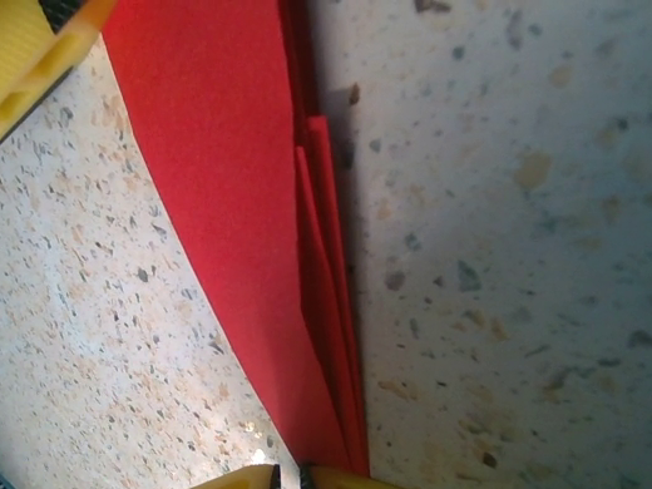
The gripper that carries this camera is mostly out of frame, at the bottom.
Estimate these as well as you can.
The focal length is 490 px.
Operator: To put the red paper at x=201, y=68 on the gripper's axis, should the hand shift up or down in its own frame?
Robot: up
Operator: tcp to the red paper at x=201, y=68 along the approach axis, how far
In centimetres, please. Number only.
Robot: 0.8
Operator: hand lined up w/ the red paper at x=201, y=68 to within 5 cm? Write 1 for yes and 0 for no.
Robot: 0
